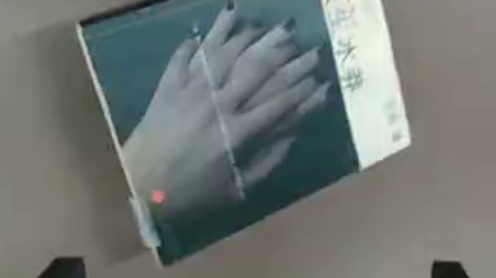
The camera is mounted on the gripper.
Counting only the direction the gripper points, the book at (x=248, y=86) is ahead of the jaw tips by 23.6 cm.
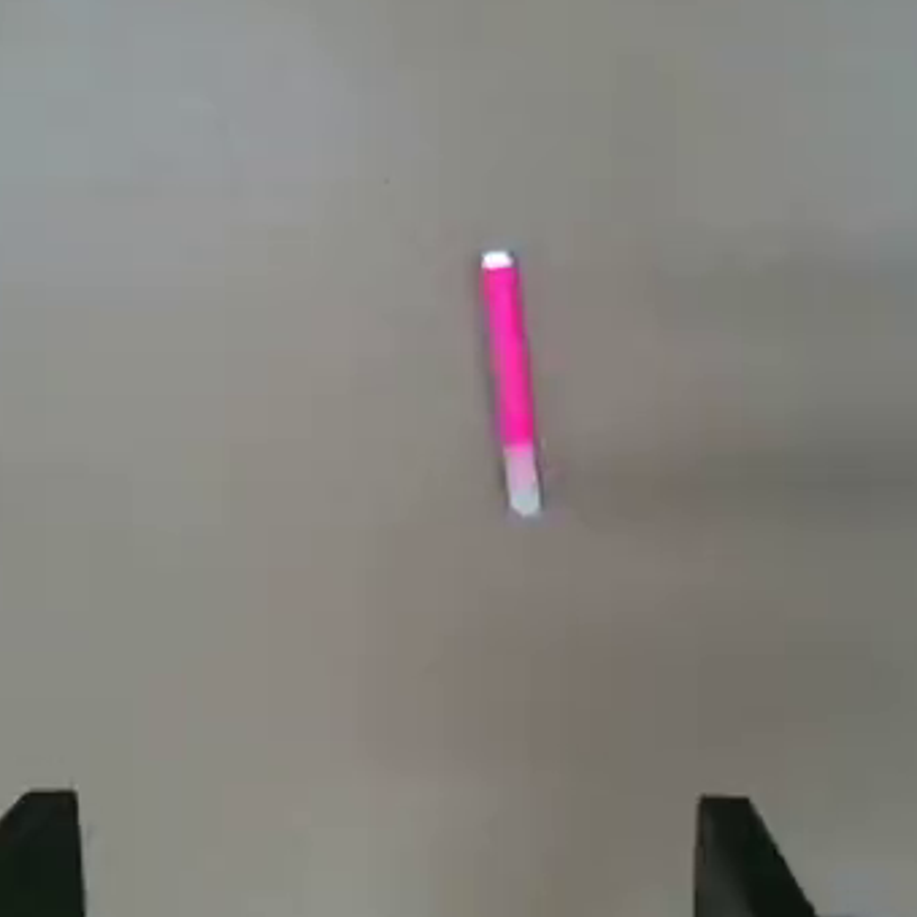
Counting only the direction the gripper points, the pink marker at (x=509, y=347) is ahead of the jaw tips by 37.7 cm.
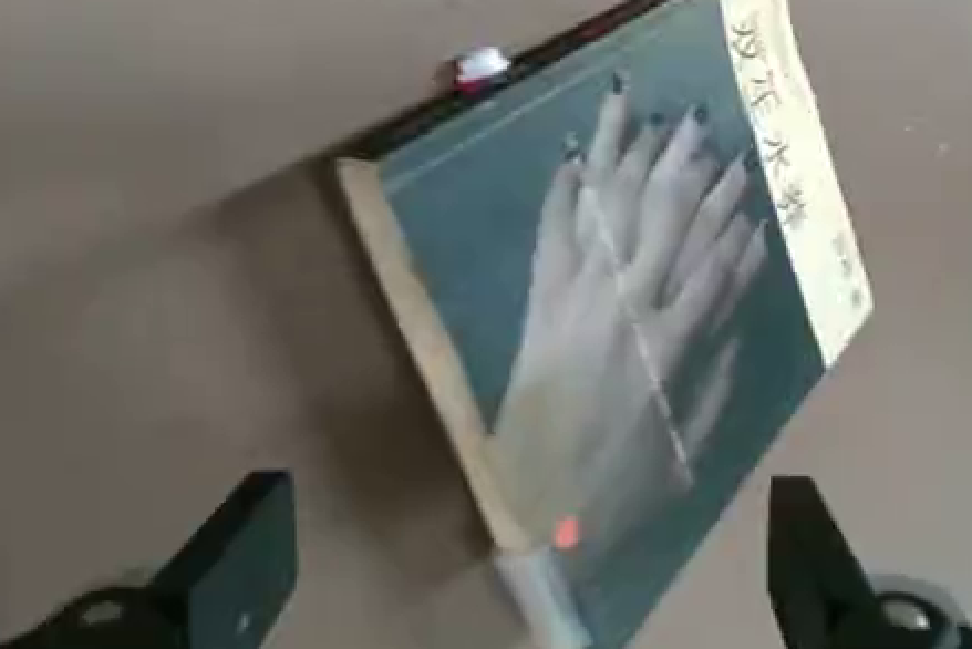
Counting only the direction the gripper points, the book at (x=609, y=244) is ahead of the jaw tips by 9.7 cm.
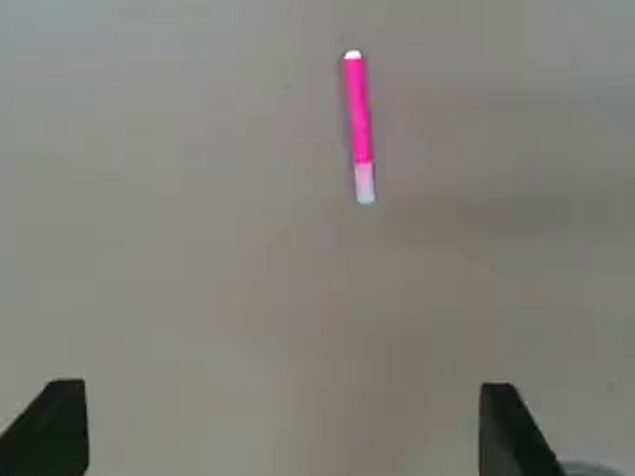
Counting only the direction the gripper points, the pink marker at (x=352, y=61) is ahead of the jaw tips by 43.1 cm.
